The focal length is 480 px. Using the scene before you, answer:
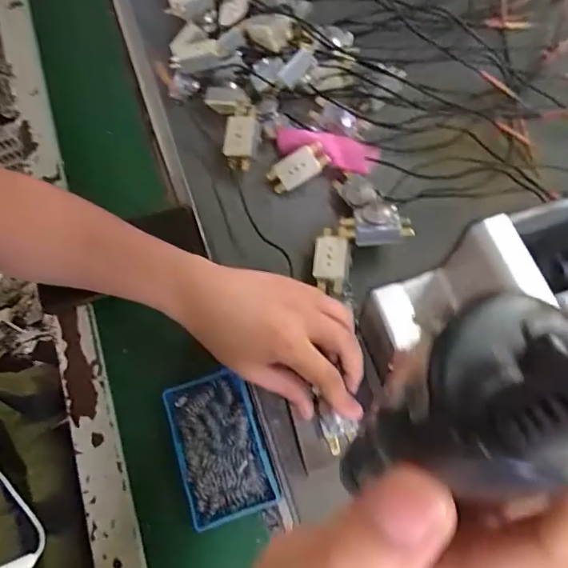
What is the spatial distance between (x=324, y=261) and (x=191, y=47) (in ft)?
0.857

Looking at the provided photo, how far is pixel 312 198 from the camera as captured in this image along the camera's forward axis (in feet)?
1.525

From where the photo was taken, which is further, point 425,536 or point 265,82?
point 265,82

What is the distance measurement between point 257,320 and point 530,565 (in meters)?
0.241

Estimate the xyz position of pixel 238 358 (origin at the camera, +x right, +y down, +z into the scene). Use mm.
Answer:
(-33, 54, 347)

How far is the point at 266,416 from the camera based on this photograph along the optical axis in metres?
0.395

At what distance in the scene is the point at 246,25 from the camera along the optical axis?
492mm

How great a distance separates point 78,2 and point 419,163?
0.640m

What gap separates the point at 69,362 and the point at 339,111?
1.154 ft

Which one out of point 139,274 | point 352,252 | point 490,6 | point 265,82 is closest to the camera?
point 139,274

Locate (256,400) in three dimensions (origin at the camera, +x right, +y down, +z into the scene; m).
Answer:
(-0.023, 0.097, 0.398)

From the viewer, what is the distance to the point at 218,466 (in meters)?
0.390

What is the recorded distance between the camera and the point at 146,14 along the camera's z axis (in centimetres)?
53.0

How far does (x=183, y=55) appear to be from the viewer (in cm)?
48.4

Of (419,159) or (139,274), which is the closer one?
(139,274)

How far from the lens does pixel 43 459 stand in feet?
1.404

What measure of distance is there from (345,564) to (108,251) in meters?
0.311

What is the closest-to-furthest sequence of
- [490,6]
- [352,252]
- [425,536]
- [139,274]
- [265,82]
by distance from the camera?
[425,536]
[139,274]
[352,252]
[265,82]
[490,6]

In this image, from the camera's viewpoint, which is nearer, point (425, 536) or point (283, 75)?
point (425, 536)

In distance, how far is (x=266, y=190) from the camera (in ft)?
1.546

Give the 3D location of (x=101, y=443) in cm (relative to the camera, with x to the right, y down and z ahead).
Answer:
(-16.1, 14.0, 42.0)

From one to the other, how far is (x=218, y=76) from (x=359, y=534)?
0.466 meters

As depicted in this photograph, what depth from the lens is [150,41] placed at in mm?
534
